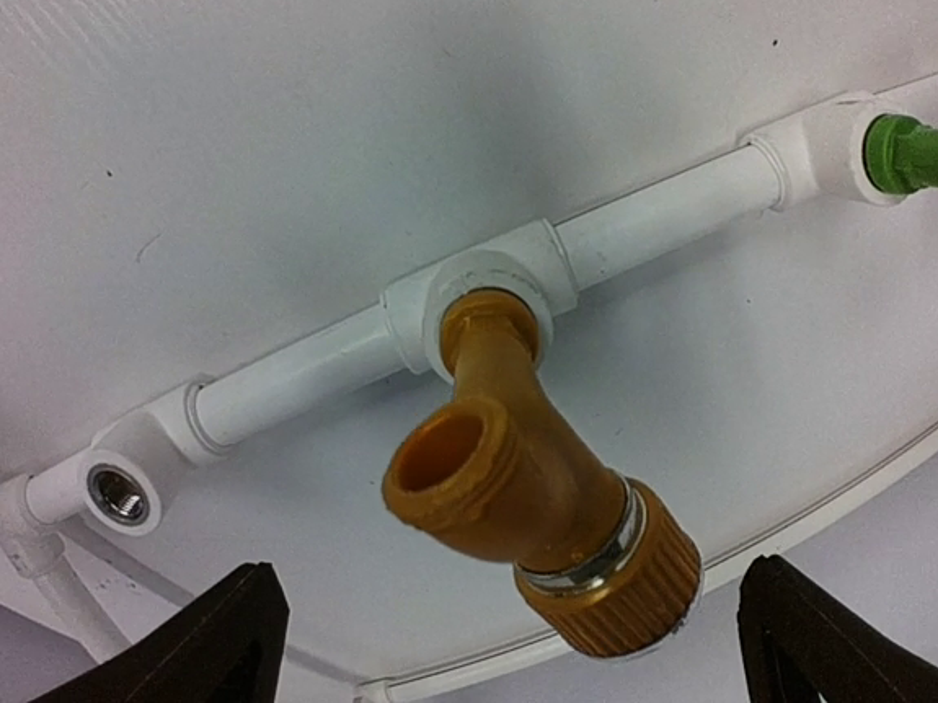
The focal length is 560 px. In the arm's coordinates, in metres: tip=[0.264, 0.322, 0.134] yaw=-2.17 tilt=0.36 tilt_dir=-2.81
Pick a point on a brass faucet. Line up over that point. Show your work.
Brass faucet: pixel (522, 483)
Spot straight below the gripper: (437, 337)
Gap right in the picture ~ 0.000 m
Gap up in the picture ~ 0.034 m (measured in the arm's xy plane; from this camera angle, the point appears below the landing spot)
Picture right, in the arm's axes = (cos(yaw), sin(yaw)) = (cos(-2.17), sin(-2.17)) = (-0.564, -0.826)
Picture up, in the arm's axes = (-sin(yaw), cos(yaw)) = (0.826, -0.564)
Move = gap right * picture right + gap up * picture up = 0.000 * (-0.564, -0.826) + 0.034 * (0.826, -0.564) = (0.028, -0.019) m
New position = tip + move = (0.264, 0.322) + (0.028, -0.019) = (0.292, 0.303) m
Length of the move = sqrt(0.028**2 + (-0.019)**2) = 0.034 m
Already lined up (within 0.02 m)? 0.034 >= 0.02, so no
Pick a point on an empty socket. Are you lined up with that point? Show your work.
Empty socket: pixel (123, 493)
Spot straight below the gripper: (437, 337)
Gap right in the picture ~ -0.123 m
Gap up in the picture ~ -0.055 m
Picture right, in the arm's axes = (cos(yaw), sin(yaw)) = (cos(-2.17), sin(-2.17)) = (-0.564, -0.826)
Picture up, in the arm's axes = (-sin(yaw), cos(yaw)) = (0.826, -0.564)
Move = gap right * picture right + gap up * picture up = -0.123 * (-0.564, -0.826) + (-0.055) * (0.826, -0.564) = (0.024, 0.133) m
New position = tip + move = (0.264, 0.322) + (0.024, 0.133) = (0.288, 0.455) m
Length of the move = sqrt(0.024**2 + 0.133**2) = 0.135 m
Lined up (within 0.02 m)? 0.135 >= 0.02, so no
